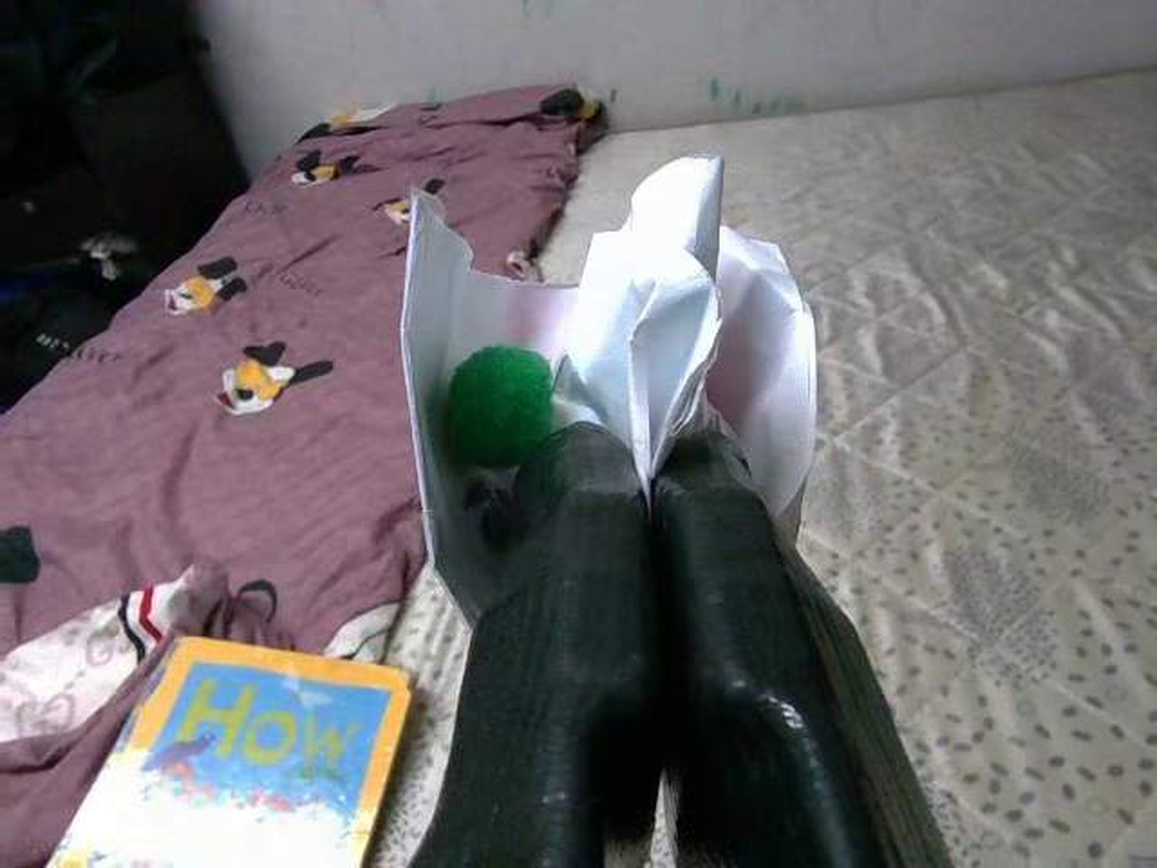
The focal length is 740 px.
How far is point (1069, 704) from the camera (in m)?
0.431
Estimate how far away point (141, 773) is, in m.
0.449
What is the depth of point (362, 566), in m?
0.581
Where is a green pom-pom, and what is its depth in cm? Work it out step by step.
Pixel: (499, 389)
Endpoints: (500, 348), (500, 467)
Size in pixels = 467 - 348 = 119 px
Physical size ≈ 1.6 cm
Distance = focal length · physical size / size in pixels = 740 · 1.6 / 119 = 9.9 cm
